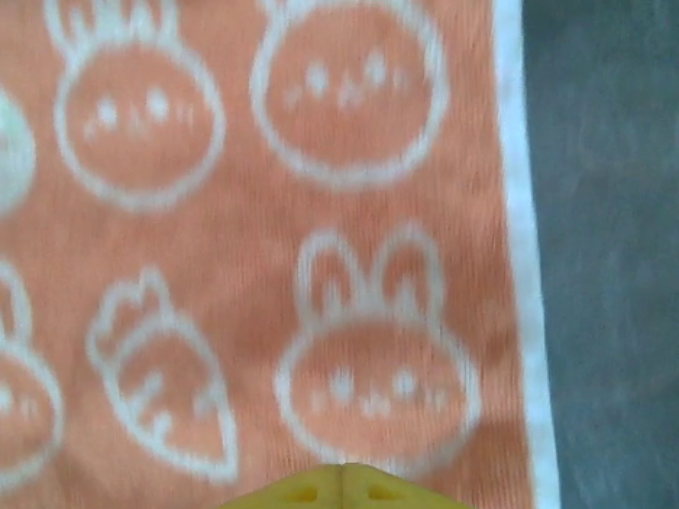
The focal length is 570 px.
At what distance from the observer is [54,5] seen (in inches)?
6.34

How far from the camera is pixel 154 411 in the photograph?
15.4 centimetres

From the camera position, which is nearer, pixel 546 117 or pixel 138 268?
pixel 546 117

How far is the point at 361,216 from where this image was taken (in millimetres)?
147

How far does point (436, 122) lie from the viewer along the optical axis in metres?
0.142

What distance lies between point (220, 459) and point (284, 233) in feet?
0.210

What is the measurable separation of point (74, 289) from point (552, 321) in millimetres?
133

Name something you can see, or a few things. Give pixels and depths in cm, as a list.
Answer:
- cloth (165, 227): 16.0 cm

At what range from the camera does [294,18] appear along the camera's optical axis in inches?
5.94

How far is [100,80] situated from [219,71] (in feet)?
0.113

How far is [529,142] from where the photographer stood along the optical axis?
13.8 cm

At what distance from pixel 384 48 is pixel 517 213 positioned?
0.053m

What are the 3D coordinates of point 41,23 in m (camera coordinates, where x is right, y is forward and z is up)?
(-0.083, 0.160, 0.064)

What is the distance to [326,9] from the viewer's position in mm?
149

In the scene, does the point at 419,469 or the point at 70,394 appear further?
the point at 70,394

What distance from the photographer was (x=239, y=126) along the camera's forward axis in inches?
6.07

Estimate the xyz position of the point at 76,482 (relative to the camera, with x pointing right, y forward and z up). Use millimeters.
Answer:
(-77, 162, -67)
